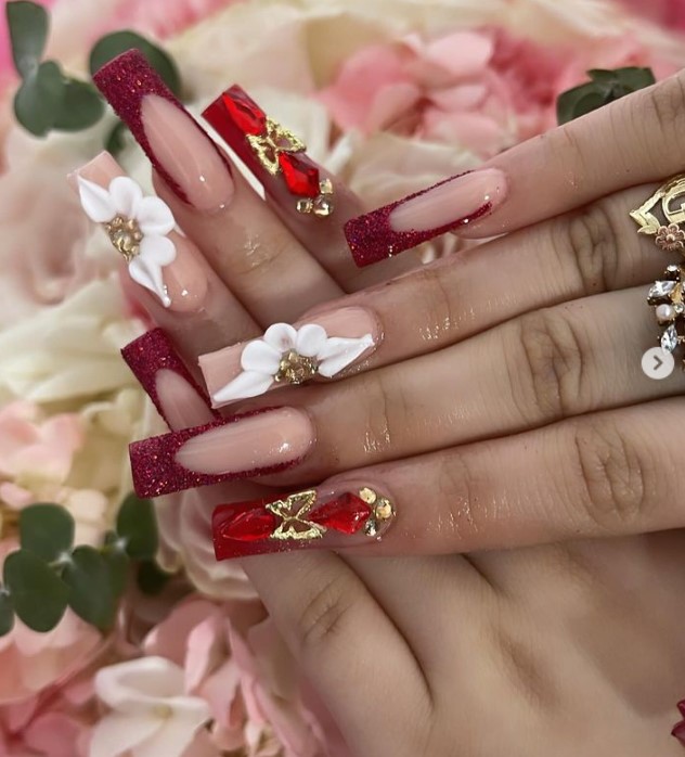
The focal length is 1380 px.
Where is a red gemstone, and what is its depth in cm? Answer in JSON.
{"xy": [343, 514], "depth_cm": 22.0}
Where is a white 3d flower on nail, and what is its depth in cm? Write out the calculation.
Position in the image: (291, 359)
Opposite edges: (214, 394), (370, 334)
Size in pixels = √((370 - 214)² + (394 - 334)²) = 167 px
True size ≈ 2.7 cm
Distance from the camera = focal length × true size / size in pixels = 1380 × 2.7 / 167 = 22.3 cm
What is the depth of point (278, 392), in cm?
23.0
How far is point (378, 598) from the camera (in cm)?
23.3
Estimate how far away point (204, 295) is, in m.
0.238
